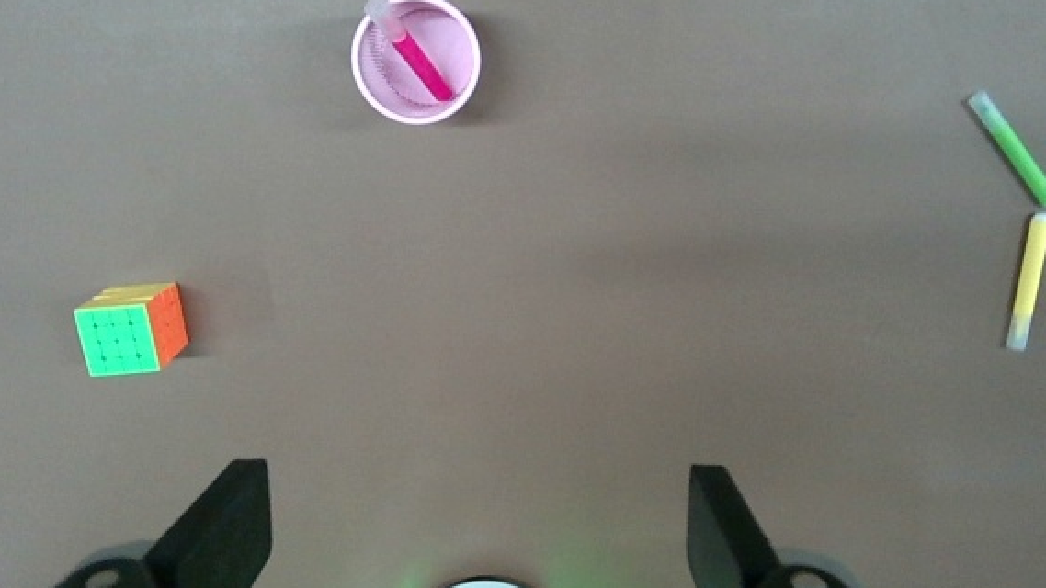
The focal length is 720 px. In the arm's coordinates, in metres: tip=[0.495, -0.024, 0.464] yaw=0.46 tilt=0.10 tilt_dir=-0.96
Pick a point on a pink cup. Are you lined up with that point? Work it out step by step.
Pink cup: pixel (374, 63)
Where the gripper would land: (503, 208)
Offset right in the image: about -0.097 m
Offset up in the image: about 0.124 m
Image right, in the arm's axes = (cos(yaw), sin(yaw)) = (cos(0.46), sin(0.46)) = (0.896, 0.444)
Image up, in the arm's axes = (-sin(yaw), cos(yaw)) = (-0.444, 0.896)
Move = offset right * image right + offset up * image up = -0.097 * (0.896, 0.444) + 0.124 * (-0.444, 0.896) = (-0.142, 0.068) m
Goal = tip + move = (0.495, -0.024) + (-0.142, 0.068) = (0.353, 0.044) m
Distance to move = sqrt((-0.142)^2 + 0.068^2) = 0.157 m
Lined up (within 0.02 m)? 0.157 >= 0.02, so no
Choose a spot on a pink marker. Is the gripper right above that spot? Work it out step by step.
Pink marker: pixel (377, 8)
Where the gripper would land: (503, 208)
Offset right in the image: about -0.079 m
Offset up in the image: about 0.155 m
Image right, in the arm's axes = (cos(yaw), sin(yaw)) = (cos(0.46), sin(0.46)) = (0.896, 0.444)
Image up, in the arm's axes = (-sin(yaw), cos(yaw)) = (-0.444, 0.896)
Move = offset right * image right + offset up * image up = -0.079 * (0.896, 0.444) + 0.155 * (-0.444, 0.896) = (-0.140, 0.104) m
Goal = tip + move = (0.495, -0.024) + (-0.140, 0.104) = (0.355, 0.080) m
Distance to move = sqrt((-0.140)^2 + 0.104^2) = 0.174 m
Lined up (within 0.02 m)? 0.174 >= 0.02, so no
